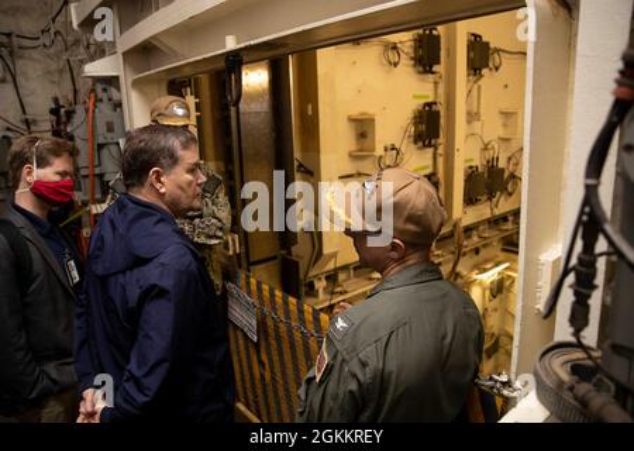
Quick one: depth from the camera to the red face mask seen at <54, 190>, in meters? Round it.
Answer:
Approx. 2.3 m.
